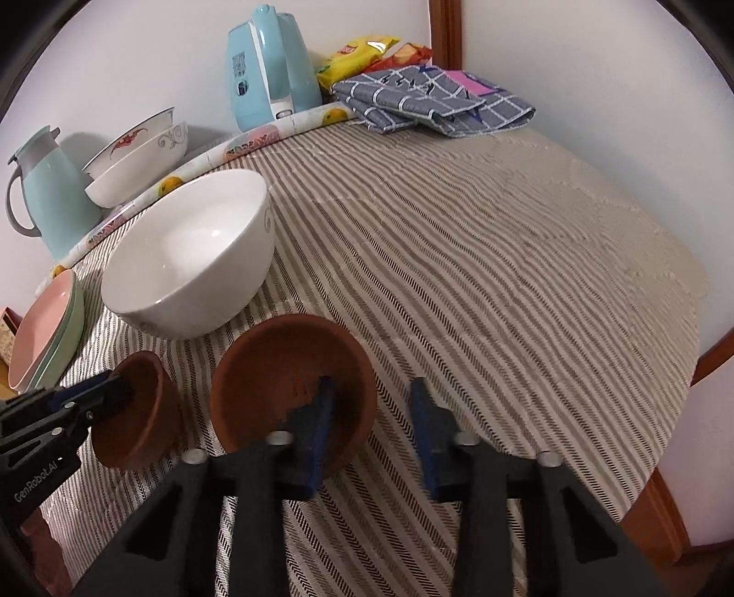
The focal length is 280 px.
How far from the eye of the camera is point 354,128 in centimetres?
32.7

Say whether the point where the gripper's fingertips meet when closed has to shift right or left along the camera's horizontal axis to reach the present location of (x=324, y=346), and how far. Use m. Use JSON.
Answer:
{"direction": "left", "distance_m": 0.022}

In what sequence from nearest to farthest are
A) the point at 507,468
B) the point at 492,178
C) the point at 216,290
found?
the point at 507,468, the point at 216,290, the point at 492,178

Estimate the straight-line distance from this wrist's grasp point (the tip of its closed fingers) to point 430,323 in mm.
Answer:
48

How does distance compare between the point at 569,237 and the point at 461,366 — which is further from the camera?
the point at 569,237

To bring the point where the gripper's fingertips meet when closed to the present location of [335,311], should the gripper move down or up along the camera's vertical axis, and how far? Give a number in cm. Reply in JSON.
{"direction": "up", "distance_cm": 3.8}

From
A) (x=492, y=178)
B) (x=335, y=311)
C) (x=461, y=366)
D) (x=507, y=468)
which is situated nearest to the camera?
(x=507, y=468)

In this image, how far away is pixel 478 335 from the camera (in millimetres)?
146

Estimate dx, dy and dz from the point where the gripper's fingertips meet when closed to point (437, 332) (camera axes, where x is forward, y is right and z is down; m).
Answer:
(0.019, 0.033, -0.026)

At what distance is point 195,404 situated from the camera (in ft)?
0.430

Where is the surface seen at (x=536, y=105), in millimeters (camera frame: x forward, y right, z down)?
(378, 327, -415)

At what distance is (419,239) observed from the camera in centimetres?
19.1

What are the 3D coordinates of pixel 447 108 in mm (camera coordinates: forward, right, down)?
(275, 92, -254)

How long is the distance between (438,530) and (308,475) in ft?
0.241

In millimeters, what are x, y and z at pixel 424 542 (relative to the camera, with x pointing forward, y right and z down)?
(92, 23, 100)

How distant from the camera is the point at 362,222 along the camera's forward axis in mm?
204

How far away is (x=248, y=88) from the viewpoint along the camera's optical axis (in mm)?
283

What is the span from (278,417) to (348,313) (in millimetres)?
68

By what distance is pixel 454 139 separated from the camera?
11.48 inches

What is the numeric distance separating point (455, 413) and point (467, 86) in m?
0.470

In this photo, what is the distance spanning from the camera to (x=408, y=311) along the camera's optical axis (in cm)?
15.6

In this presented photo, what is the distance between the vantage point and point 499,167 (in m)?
0.253

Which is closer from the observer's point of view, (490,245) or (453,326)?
(453,326)

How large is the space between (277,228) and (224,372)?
0.137 meters

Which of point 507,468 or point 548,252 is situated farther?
point 548,252

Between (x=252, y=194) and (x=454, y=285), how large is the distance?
135 millimetres

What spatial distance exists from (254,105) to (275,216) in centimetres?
25.6
